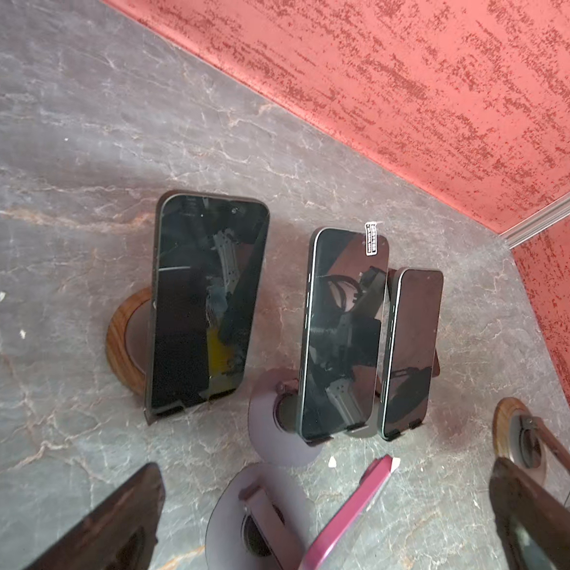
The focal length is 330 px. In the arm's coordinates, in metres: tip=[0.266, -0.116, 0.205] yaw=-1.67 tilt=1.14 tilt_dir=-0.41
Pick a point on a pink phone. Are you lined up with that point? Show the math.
Pink phone: pixel (335, 533)
Where the gripper would land, going straight down: (164, 507)
Offset right in the picture ≈ 0.044 m
Offset up in the picture ≈ -0.013 m
Picture right, in the arm's axes = (cos(yaw), sin(yaw)) = (cos(-1.67), sin(-1.67)) = (-0.099, -0.995)
Picture up, in the arm's axes = (-sin(yaw), cos(yaw)) = (0.995, -0.099)
Move = offset right × picture right + offset up × picture up = 0.044 × (-0.099, -0.995) + (-0.013) × (0.995, -0.099) = (-0.017, -0.042) m
Target = tip + move = (0.266, -0.116) + (-0.017, -0.042) = (0.249, -0.158) m
Length of the move = √((-0.017)² + (-0.042)²) = 0.045 m
Lined up (within 0.02 m)? 0.045 ≥ 0.02, so no
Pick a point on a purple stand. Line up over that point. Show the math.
Purple stand: pixel (279, 446)
Where the gripper would land, going straight down: (164, 507)
Offset right in the picture ≈ 0.087 m
Offset up in the picture ≈ 0.045 m
Picture right, in the arm's axes = (cos(yaw), sin(yaw)) = (cos(-1.67), sin(-1.67)) = (-0.099, -0.995)
Picture up, in the arm's axes = (-sin(yaw), cos(yaw)) = (0.995, -0.099)
Move = offset right × picture right + offset up × picture up = 0.087 × (-0.099, -0.995) + 0.045 × (0.995, -0.099) = (0.036, -0.091) m
Target = tip + move = (0.266, -0.116) + (0.036, -0.091) = (0.302, -0.207) m
Length of the move = √(0.036² + (-0.091)²) = 0.098 m
Already lined up (within 0.02 m)? 0.098 ≥ 0.02, so no
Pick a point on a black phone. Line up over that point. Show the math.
Black phone: pixel (211, 230)
Where the gripper would land, going straight down: (164, 507)
Offset right in the picture ≈ -0.032 m, after correcting for the viewing angle (in raw pixels, the point is right of the landing spot)
Offset up in the picture ≈ 0.129 m
Picture right, in the arm's axes = (cos(yaw), sin(yaw)) = (cos(-1.67), sin(-1.67)) = (-0.099, -0.995)
Picture up, in the arm's axes = (-sin(yaw), cos(yaw)) = (0.995, -0.099)
Move = offset right × picture right + offset up × picture up = -0.032 × (-0.099, -0.995) + 0.129 × (0.995, -0.099) = (0.132, 0.019) m
Target = tip + move = (0.266, -0.116) + (0.132, 0.019) = (0.398, -0.097) m
Length of the move = √(0.132² + 0.019²) = 0.133 m
Already lined up (within 0.02 m)? 0.133 ≥ 0.02, so no
